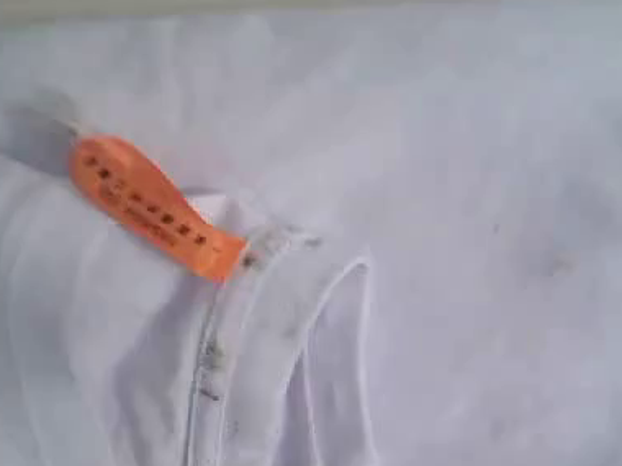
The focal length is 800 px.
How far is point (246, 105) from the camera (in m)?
0.238
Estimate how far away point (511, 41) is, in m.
0.215
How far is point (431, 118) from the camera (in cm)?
22.2
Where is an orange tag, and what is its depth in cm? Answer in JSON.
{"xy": [112, 172], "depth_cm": 23.0}
